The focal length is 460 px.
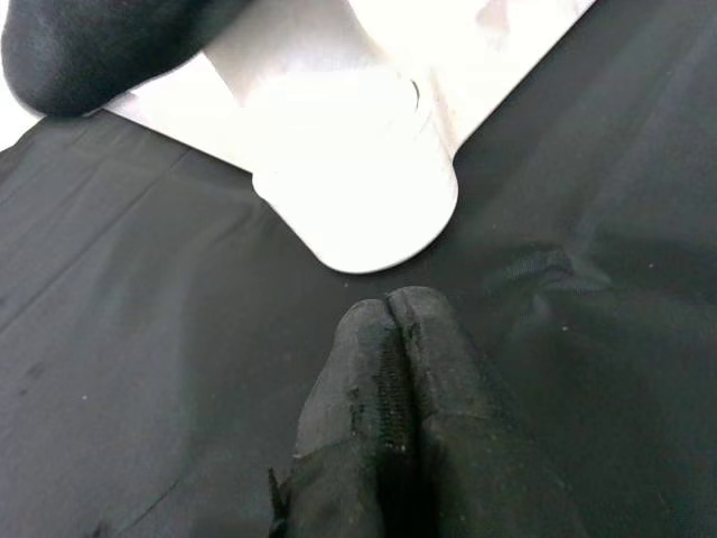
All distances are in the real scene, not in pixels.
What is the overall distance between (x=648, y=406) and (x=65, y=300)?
10.76 inches

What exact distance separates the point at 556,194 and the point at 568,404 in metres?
0.072

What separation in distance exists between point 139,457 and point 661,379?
16.7 cm

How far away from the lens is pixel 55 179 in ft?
1.265

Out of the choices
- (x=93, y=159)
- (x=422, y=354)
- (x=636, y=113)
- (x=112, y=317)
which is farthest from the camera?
(x=93, y=159)

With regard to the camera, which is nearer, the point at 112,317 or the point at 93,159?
the point at 112,317

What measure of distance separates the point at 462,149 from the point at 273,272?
0.091 m

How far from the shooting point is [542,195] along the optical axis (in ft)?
0.502

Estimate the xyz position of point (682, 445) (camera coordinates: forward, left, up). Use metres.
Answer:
(0.099, -0.071, -0.039)

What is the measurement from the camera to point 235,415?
0.156 m

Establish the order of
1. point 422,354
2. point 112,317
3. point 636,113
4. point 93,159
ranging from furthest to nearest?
point 93,159, point 112,317, point 636,113, point 422,354

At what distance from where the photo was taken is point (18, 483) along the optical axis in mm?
180

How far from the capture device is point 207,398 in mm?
165

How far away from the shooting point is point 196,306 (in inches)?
7.77

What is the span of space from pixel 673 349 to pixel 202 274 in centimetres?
18.0

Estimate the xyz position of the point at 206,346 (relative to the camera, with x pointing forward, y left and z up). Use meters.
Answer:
(0.181, 0.062, -0.031)

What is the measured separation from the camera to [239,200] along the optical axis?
0.758 feet

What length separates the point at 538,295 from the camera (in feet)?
0.435

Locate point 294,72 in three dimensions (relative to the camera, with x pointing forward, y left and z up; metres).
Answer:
(0.124, 0.019, 0.054)

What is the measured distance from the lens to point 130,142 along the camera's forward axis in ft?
1.173

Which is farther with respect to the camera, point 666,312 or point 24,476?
point 24,476

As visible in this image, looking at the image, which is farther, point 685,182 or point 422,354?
point 685,182

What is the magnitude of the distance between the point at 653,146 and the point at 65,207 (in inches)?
14.54
